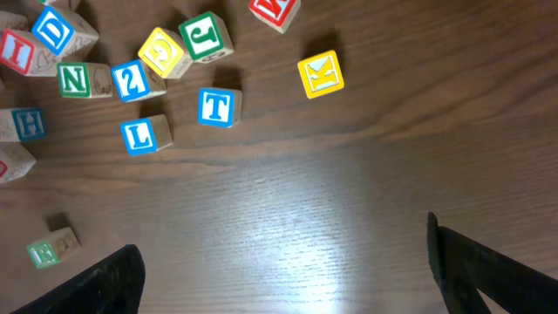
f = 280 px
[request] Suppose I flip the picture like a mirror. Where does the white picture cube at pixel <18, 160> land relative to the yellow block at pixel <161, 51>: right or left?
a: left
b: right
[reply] b
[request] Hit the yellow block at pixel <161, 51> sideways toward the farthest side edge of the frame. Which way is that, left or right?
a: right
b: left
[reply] a
